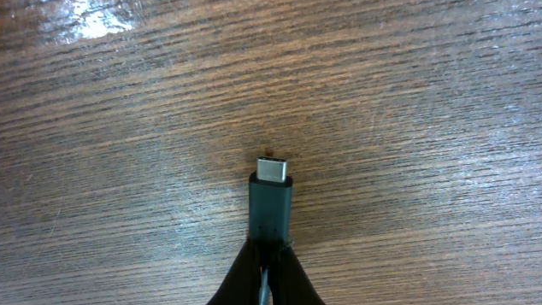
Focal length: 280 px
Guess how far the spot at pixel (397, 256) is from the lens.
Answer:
around 9.6 centimeters
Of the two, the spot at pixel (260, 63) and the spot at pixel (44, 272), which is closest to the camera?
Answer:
the spot at pixel (260, 63)
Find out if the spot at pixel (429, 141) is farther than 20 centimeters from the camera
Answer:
no
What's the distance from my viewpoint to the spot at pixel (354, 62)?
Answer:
around 6.7 centimeters
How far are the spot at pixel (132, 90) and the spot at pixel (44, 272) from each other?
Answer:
around 8.5 centimeters
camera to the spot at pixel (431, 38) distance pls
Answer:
around 6.4 centimeters
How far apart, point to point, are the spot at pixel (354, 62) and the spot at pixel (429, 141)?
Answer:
around 3.1 centimeters
